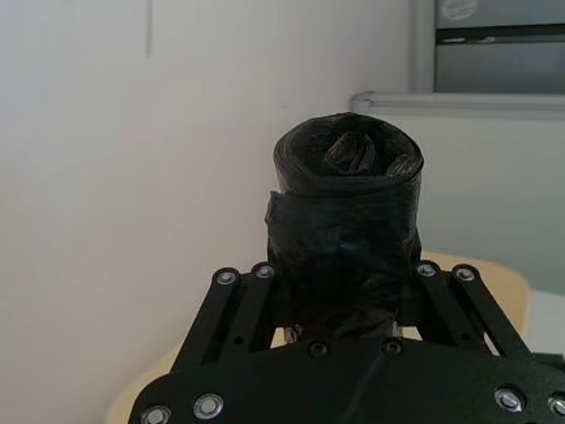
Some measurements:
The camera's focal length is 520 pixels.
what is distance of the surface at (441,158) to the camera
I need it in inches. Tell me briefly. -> From the viewpoint of this photo, the surface at (441,158) is 29.8 inches away.
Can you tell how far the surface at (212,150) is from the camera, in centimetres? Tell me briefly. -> Along the camera's viewing axis, the surface at (212,150) is 53.7 centimetres out.
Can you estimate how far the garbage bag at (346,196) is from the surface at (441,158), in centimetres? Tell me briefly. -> The distance separating the surface at (441,158) and the garbage bag at (346,196) is roughly 66.4 centimetres.
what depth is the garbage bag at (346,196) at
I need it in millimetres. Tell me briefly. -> Measured from the camera, the garbage bag at (346,196) is 136 millimetres away.
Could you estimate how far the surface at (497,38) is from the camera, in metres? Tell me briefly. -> The estimated depth of the surface at (497,38) from the camera is 0.990 metres.
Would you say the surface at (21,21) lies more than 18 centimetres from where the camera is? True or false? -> true
